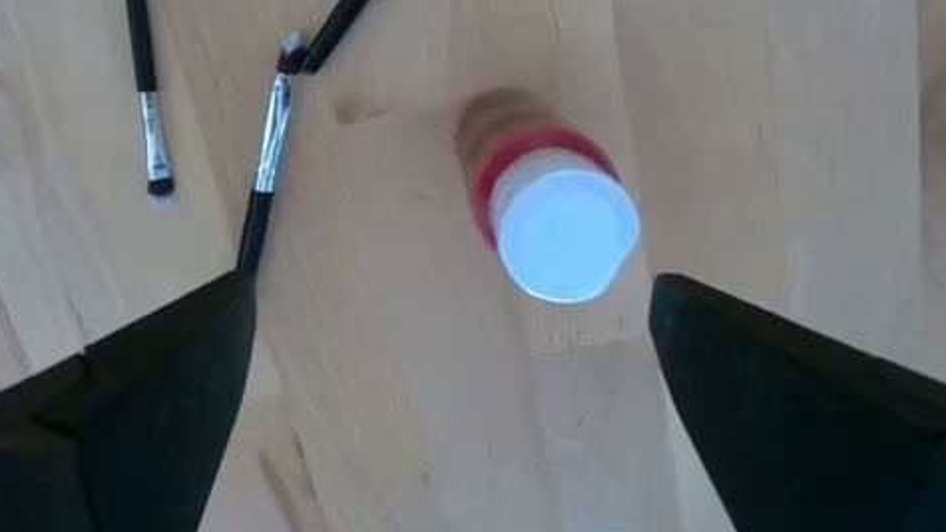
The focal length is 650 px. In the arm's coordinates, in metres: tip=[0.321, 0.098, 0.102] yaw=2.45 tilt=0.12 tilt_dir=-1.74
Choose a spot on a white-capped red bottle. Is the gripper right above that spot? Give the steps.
White-capped red bottle: pixel (556, 222)
Spot straight below the gripper: (451, 158)
Error right in the image ~ 0.017 m
Error up in the image ~ 0.009 m, ignoring height (the point only appears below the landing spot because of the viewpoint)
Image right, in the arm's axes = (cos(yaw), sin(yaw)) = (cos(2.45), sin(2.45)) = (-0.770, 0.638)
Image up, in the arm's axes = (-sin(yaw), cos(yaw)) = (-0.638, -0.770)
Move = error right * image right + error up * image up = 0.017 * (-0.770, 0.638) + 0.009 * (-0.638, -0.770) = (-0.019, 0.004) m
Goal = tip + move = (0.321, 0.098) + (-0.019, 0.004) = (0.302, 0.102) m
Length of the move = sqrt((-0.019)**2 + 0.004**2) = 0.019 m
Lined up (within 0.02 m)? 0.019 < 0.02, so yes
